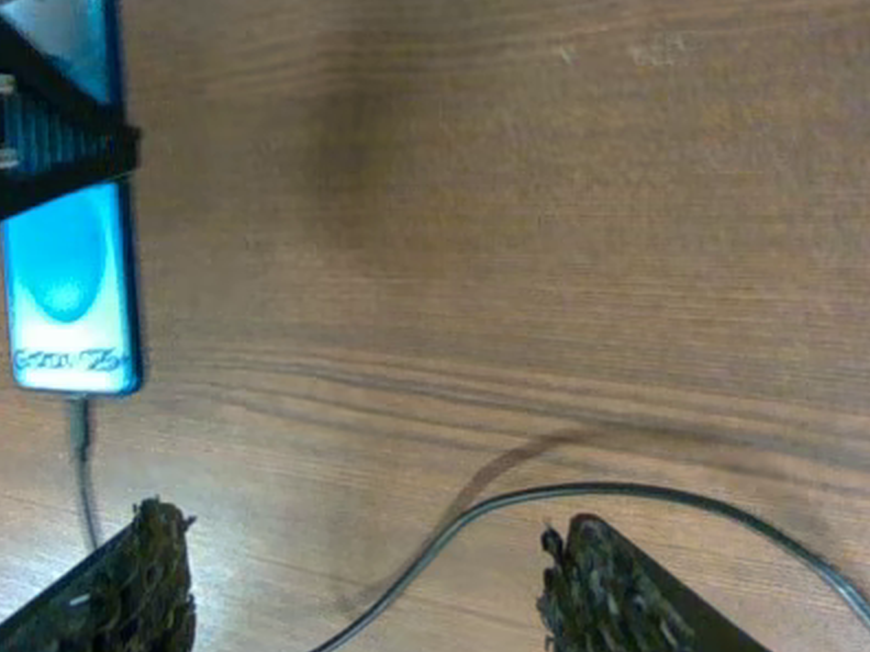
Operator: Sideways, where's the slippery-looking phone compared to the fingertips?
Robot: left by 12.0 cm
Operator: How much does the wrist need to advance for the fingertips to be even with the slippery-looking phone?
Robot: 17.9 cm
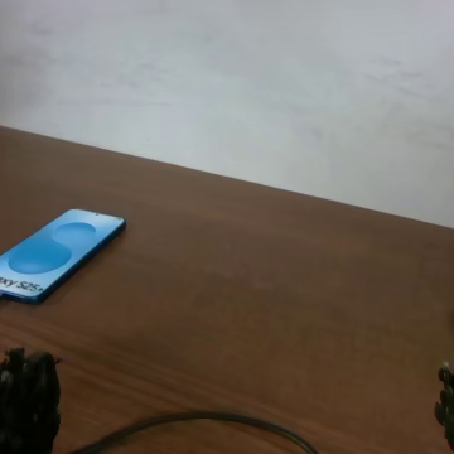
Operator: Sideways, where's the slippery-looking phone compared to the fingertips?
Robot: left by 21.4 cm
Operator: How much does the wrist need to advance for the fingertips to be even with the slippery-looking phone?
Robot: 24.6 cm
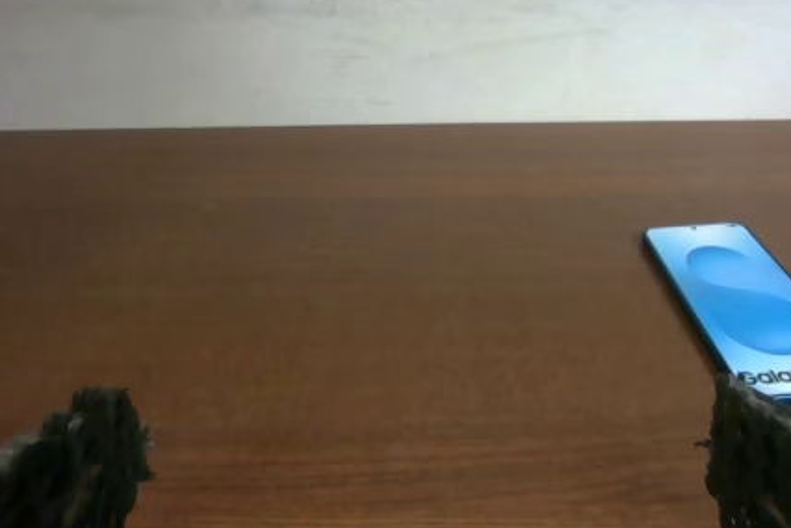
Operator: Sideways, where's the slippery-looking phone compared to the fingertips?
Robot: right by 19.4 cm
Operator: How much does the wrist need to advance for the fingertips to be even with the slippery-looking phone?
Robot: 19.7 cm
